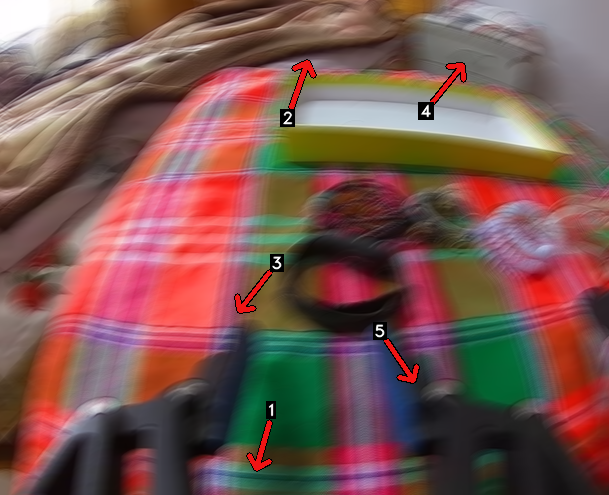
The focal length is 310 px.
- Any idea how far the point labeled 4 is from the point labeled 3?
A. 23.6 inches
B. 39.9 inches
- B
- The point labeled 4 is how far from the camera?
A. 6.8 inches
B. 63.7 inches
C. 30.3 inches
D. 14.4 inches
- C
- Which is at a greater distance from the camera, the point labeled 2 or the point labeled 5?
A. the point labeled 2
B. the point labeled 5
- A
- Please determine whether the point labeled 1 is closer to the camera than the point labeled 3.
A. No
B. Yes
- B
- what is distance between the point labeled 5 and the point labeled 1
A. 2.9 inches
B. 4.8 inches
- A
